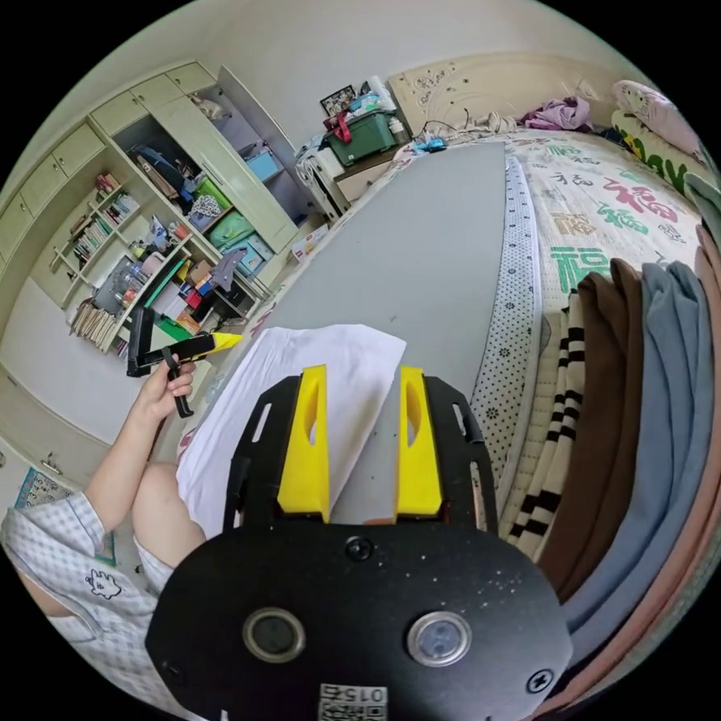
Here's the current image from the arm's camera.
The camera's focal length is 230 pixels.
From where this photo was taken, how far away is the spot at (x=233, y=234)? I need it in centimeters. About 260.5 cm.
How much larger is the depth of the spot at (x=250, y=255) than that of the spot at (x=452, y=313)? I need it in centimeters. About 252.7 cm.
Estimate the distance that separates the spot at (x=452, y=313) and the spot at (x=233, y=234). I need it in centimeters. About 335.2 cm.
